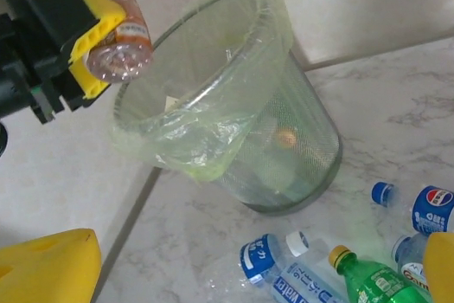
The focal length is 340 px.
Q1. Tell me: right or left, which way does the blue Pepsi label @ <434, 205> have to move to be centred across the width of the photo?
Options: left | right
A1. left

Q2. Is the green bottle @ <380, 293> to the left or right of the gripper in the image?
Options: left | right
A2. right

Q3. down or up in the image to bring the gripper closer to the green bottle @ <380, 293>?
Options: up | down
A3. down

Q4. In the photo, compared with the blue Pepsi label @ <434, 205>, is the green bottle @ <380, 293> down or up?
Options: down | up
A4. down

